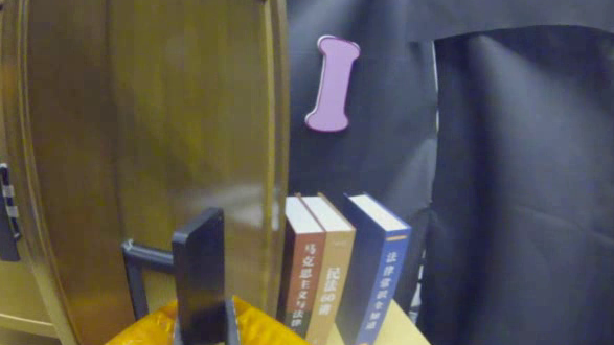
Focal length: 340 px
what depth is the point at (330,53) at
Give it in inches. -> Around 16.6 inches.
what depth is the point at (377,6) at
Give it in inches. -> Around 17.0 inches.
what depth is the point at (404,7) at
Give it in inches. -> Around 17.4 inches.
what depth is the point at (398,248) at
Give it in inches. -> Around 6.8 inches.
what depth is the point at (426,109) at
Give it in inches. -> Around 18.8 inches.
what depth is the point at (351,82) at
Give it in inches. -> Around 17.4 inches.
